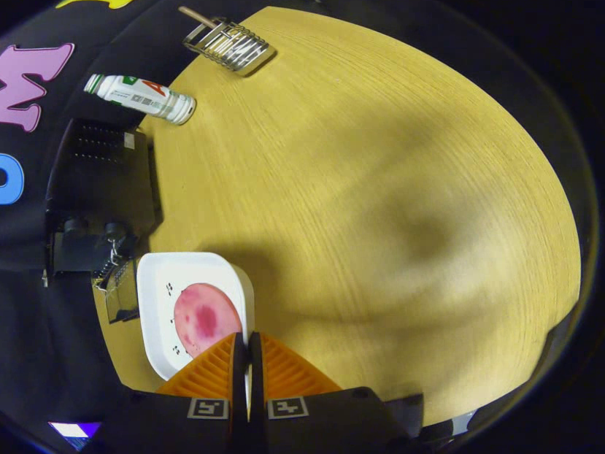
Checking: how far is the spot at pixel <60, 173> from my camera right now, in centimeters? 19.7 cm.
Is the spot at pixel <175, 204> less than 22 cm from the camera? No.
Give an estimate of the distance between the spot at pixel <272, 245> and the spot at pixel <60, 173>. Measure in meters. 0.327 m.
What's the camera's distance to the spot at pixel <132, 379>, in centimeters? 42.1 cm.
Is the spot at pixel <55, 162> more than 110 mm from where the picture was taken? Yes.
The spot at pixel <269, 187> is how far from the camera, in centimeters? 24.0 cm.
